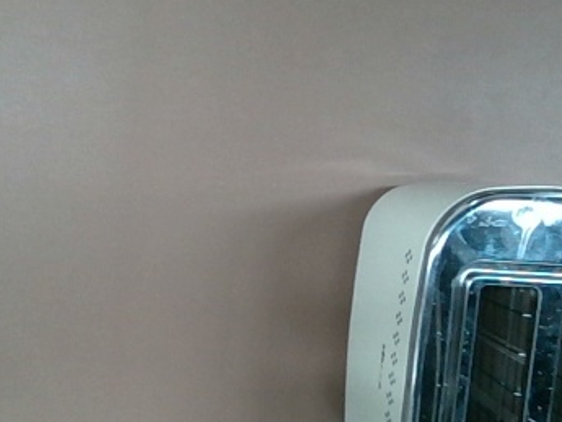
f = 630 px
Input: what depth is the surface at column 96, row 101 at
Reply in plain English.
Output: It's about 20.2 in away.
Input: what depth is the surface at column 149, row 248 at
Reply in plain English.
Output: It's about 20.7 in away.
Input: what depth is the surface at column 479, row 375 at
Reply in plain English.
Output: It's about 15.9 in away.
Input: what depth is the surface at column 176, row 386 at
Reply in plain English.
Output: It's about 21.1 in away.
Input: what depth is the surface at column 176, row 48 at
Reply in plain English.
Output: It's about 20.4 in away.
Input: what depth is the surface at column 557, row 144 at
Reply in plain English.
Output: It's about 22.2 in away.
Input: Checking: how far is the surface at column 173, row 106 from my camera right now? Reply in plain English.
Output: I'd estimate 20.5 in.
